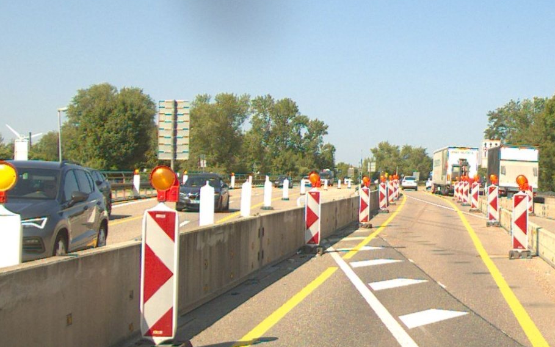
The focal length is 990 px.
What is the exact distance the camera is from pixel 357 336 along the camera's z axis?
9.70 meters

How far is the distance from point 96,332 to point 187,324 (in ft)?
7.43

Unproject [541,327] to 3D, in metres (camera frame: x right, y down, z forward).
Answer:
(2.79, 1.57, 10.23)

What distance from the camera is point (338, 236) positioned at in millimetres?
26295

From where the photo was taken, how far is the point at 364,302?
12.1 metres

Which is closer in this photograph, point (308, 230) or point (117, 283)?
point (117, 283)

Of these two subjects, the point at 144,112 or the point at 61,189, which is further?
the point at 144,112

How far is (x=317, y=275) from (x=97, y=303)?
8.03 metres

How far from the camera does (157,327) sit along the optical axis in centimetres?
847

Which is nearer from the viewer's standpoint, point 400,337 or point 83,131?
point 400,337

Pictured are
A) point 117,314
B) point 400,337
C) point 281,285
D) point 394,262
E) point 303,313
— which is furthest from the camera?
point 394,262

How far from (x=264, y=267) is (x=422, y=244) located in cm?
881

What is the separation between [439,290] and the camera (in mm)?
13848

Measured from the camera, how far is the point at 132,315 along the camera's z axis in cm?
890

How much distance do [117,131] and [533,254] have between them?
57.2m

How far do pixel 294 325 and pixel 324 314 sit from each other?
1.00 m

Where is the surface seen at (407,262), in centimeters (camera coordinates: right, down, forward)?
(241, 158, 1819)

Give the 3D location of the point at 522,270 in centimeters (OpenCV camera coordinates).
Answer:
(412, 157, 1629)

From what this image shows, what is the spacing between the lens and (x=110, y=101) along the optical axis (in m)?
76.3

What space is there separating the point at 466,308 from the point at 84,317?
5.50 metres

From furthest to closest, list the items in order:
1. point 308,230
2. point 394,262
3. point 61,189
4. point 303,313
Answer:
point 308,230 → point 394,262 → point 61,189 → point 303,313

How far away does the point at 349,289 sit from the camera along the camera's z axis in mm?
13660

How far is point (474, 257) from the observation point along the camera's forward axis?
757 inches
